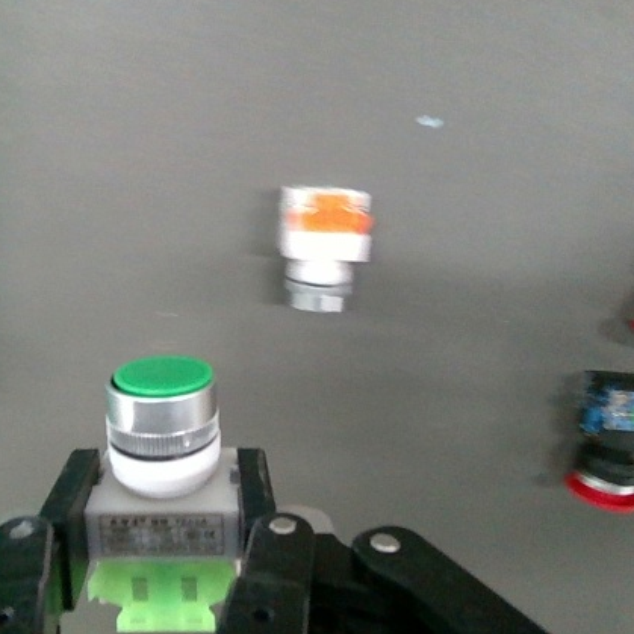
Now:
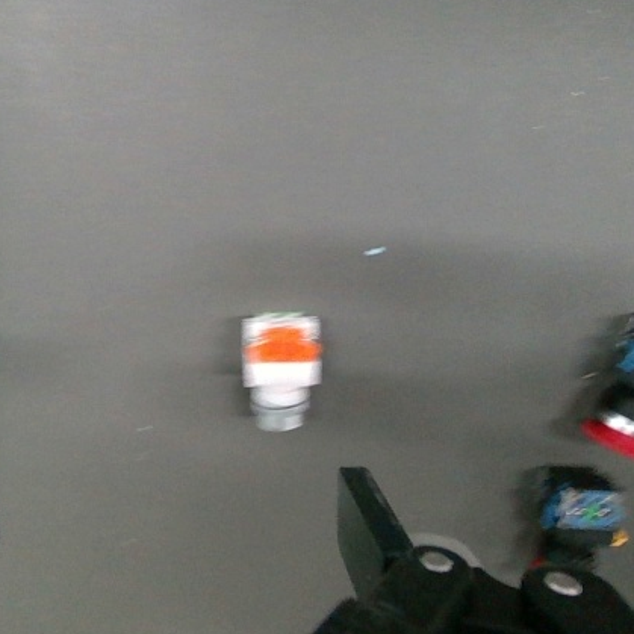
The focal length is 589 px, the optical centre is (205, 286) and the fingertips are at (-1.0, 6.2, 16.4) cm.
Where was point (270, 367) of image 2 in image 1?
[315, 237]
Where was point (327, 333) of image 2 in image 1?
[375, 209]
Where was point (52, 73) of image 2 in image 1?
out of view
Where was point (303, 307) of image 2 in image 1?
[350, 181]
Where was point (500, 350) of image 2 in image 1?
[554, 238]
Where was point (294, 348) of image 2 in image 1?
[342, 218]
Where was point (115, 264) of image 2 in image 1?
[147, 121]
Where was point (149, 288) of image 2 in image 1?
[182, 149]
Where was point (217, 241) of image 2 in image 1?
[260, 100]
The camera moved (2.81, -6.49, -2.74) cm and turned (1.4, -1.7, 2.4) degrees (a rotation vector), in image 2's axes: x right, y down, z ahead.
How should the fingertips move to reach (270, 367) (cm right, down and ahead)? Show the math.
Same point in image 1: (315, 237)
Lens distortion: small
With the camera's turn undone = (315, 237) rotated by (-1.4, 1.7, -2.4) degrees = (331, 246)
Parallax in y = 246 - 367 = -121 px
Pixels from centre = 246 - 286 = -40 px
Depth = (focal length * move down - pixels from centre * move ahead) / parallax = (589 * (-6.49) - (-40) * (-2.74)) / (-121) = (-3822.61 - 109.6) / (-121) = -3932.21 / (-121) = 32.5 cm
Right of the camera = (x - centre x) * depth / focal length = (270 - 205) * 32.5 / 589 = 3.6 cm
Down from the camera = (y - centre y) * depth / focal length = (367 - 286) * 32.5 / 589 = 4.5 cm
Offset = (right, down, depth) - fingertips = (3.6, 4.5, 32.5) - (-1.0, 6.2, 16.4) = (4.6, -1.7, 16.1) cm
If I closed now, would that point be between the fingertips? no
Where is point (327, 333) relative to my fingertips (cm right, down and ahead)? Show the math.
Same point in image 1: (375, 209)
Lens distortion: small
With the camera's turn undone = (375, 209) rotated by (-1.4, 1.7, -2.4) degrees = (390, 216)
Parallax in y = 216 - 333 = -117 px
Pixels from centre = 216 - 286 = -70 px
Depth = (focal length * move down - pixels from centre * move ahead) / parallax = (589 * (-6.49) - (-70) * (-2.74)) / (-117) = (-3822.61 - 191.8) / (-117) = -4014.41 / (-117) = 34.3 cm
Right of the camera = (x - centre x) * depth / focal length = (327 - 205) * 34.3 / 589 = 7.1 cm
Down from the camera = (y - centre y) * depth / focal length = (333 - 286) * 34.3 / 589 = 2.7 cm
Offset = (right, down, depth) - fingertips = (7.1, 2.7, 34.3) - (-1.0, 6.2, 16.4) = (8.1, -3.5, 17.9) cm
If I closed now, would that point be between the fingertips? no
